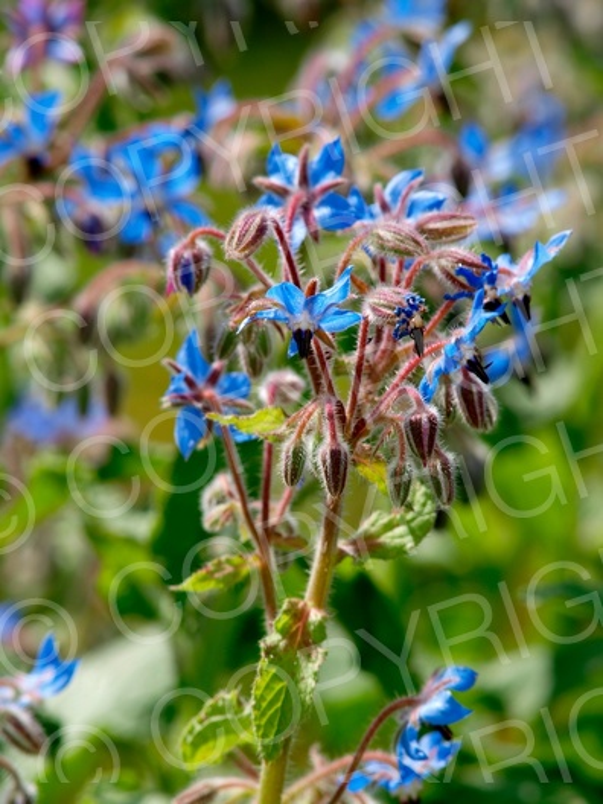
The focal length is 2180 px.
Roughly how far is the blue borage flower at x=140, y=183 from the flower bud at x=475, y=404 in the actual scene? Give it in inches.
6.1in
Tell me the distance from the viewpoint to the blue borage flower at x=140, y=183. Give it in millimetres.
479mm
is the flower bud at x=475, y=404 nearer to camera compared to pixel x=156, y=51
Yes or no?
Yes
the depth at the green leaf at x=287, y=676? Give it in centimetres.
34.6cm
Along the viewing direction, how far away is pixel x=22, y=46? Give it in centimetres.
51.2cm
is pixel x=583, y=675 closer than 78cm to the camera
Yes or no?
Yes
